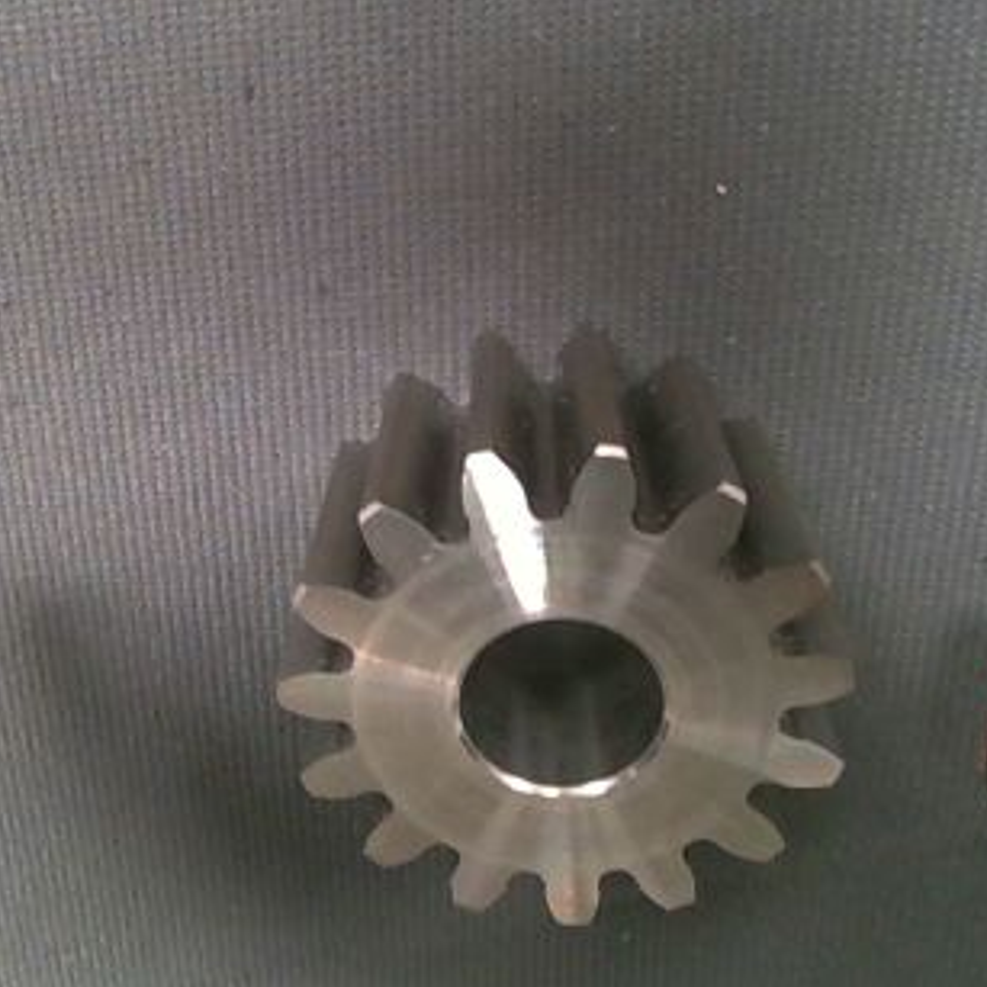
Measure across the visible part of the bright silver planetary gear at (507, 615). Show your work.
Real span ≈ 3.9 cm
Endpoints: (303, 576), (849, 682)
Span in the image = √((849 − 303)² + (682 − 576)²) = 556 px
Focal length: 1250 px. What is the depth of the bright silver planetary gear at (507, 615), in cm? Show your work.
Depth = focal length × real span ÷ span in the image = 1250 × 3.9 ÷ 556 = 8.8 cm
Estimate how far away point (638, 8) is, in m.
0.092
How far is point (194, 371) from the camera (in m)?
0.108
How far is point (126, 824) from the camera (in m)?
0.128
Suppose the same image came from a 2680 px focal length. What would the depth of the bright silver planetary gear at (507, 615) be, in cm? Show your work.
Depth = focal length × real span ÷ span in the image = 2680 × 3.9 ÷ 556 = 18.8 cm
